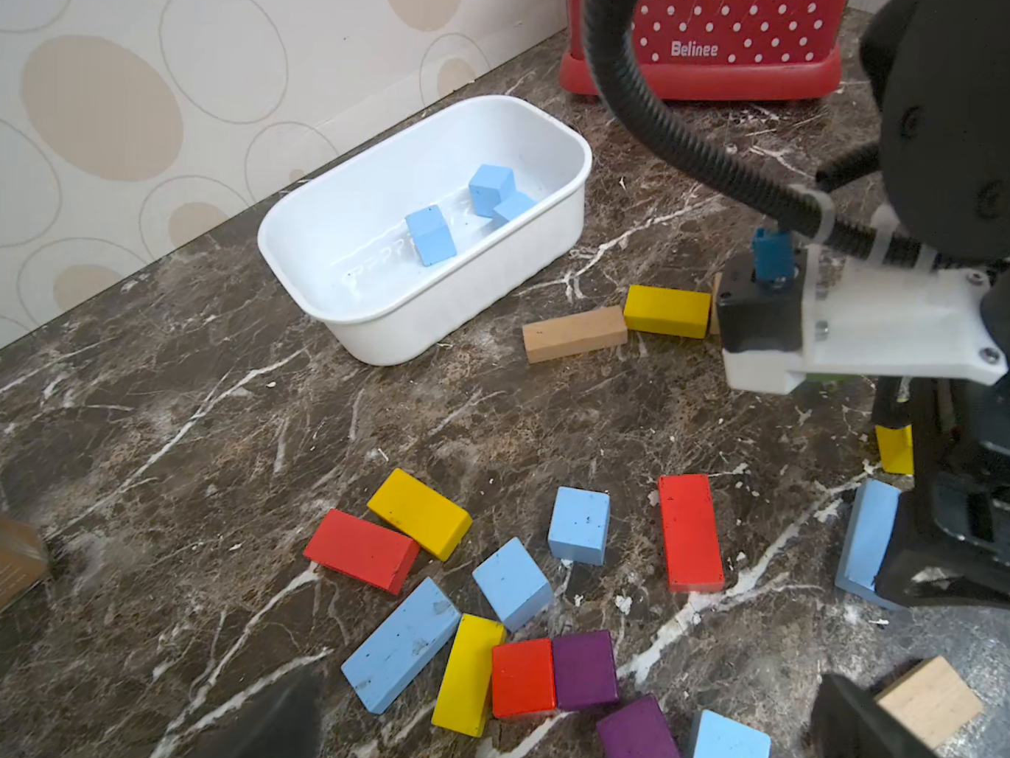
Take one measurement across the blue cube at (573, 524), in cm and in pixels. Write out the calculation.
Physical size ≈ 3.0 cm
Edges: (552, 521), (607, 530)
Apparent size = √((607 − 552)² + (530 − 521)²) = 56 px
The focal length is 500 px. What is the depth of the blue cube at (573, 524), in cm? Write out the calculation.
Depth = focal length × physical size ÷ apparent size = 500 × 3.0 ÷ 56 = 26.8 cm
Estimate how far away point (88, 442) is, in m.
0.368
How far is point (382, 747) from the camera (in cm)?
25.1
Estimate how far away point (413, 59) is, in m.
0.575
